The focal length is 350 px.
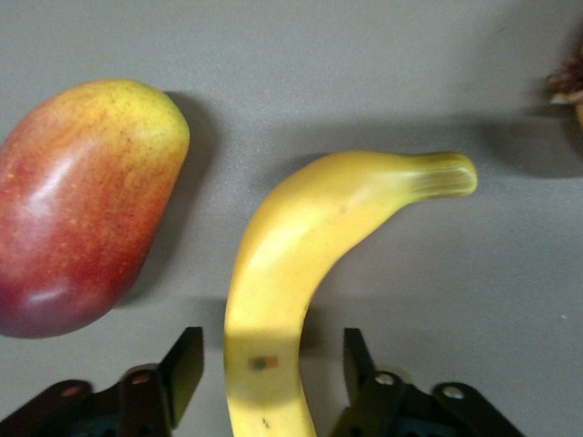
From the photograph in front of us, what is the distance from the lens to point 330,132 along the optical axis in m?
0.157

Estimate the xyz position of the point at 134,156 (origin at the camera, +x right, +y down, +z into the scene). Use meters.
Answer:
(-0.058, -0.024, 0.126)

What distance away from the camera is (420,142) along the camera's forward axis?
15.3cm

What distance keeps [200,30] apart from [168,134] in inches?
2.29

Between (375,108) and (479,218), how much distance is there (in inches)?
2.62

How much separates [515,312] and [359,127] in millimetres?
111

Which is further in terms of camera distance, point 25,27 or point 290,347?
point 25,27

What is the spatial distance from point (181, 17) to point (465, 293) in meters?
0.179

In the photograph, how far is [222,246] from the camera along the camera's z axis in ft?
0.567

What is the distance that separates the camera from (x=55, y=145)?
119 millimetres

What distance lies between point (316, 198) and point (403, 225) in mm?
53

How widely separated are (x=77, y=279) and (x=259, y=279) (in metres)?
0.068

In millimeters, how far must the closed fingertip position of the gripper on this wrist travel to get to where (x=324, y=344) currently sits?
28

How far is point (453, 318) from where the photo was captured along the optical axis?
16.5 centimetres

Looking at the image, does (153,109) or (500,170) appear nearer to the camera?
(153,109)

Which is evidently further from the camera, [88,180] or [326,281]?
[326,281]

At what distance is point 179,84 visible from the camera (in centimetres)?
16.1

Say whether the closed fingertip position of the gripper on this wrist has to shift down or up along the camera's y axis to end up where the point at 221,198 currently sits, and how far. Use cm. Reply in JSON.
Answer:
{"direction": "up", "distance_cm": 7.3}

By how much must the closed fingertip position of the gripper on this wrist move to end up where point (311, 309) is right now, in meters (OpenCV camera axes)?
(0.018, -0.019, 0.009)

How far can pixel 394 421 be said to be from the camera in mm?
93

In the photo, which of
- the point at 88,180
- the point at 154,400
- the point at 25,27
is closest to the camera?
the point at 154,400

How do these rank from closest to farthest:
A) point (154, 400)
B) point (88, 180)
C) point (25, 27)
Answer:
point (154, 400) < point (88, 180) < point (25, 27)

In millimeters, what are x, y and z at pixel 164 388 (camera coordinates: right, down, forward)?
(-43, 54, 115)

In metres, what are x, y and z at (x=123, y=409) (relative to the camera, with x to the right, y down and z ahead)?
(-0.046, 0.050, 0.093)

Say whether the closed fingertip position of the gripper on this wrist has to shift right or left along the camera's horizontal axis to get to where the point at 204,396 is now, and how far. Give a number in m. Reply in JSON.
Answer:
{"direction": "left", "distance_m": 0.038}

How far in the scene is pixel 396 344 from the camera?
0.171 m

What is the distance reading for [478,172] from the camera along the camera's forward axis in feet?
0.497
